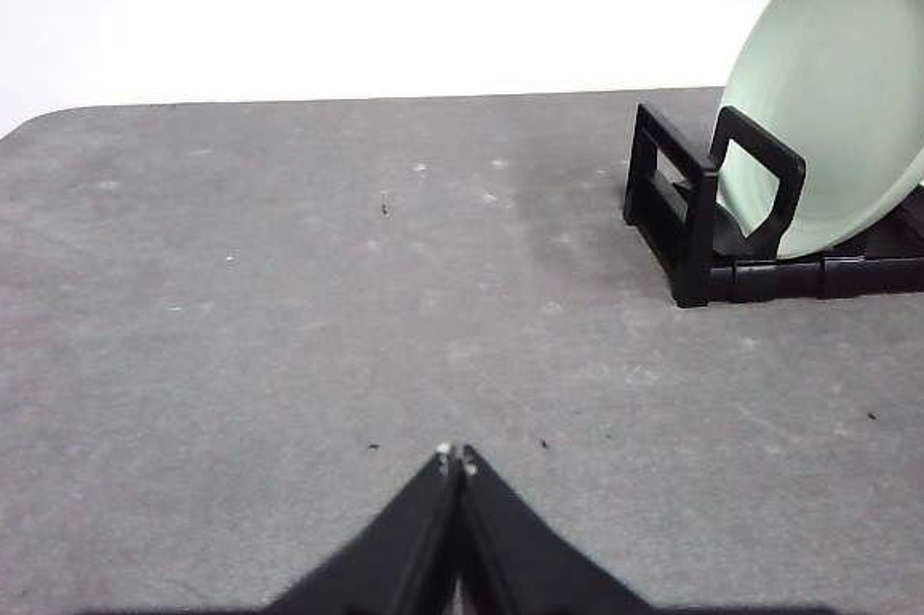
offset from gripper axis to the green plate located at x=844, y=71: Right by 8.9 inches and up by 2.4 inches
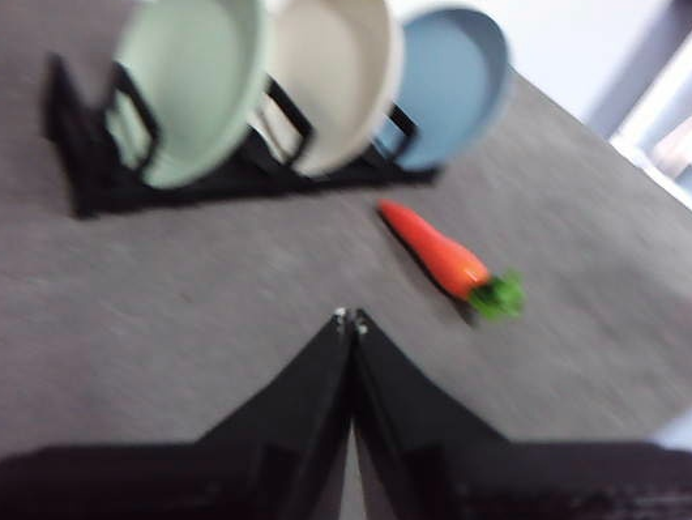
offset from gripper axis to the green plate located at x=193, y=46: Left by 5.4 inches and up by 0.9 inches
